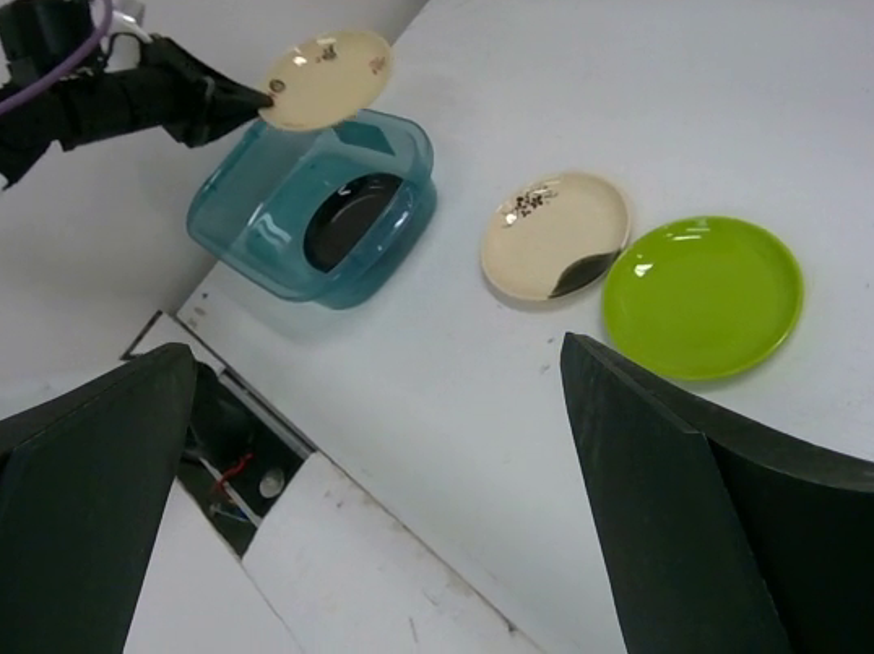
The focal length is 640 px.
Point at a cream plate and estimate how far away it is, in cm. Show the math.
Pixel: (553, 239)
Edge pixels: (485, 270), (626, 200)
Apparent span = √((626 − 485)² + (270 − 200)²) = 157 px
Actual span ≈ 15.0 cm
Distance = focal length × actual span ÷ apparent span = 640 × 15.0 ÷ 157 = 61.1 cm
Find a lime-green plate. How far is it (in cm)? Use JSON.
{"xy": [705, 296], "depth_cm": 51.8}
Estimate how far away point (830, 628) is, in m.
0.061
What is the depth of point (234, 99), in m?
0.621
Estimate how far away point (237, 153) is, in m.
0.907
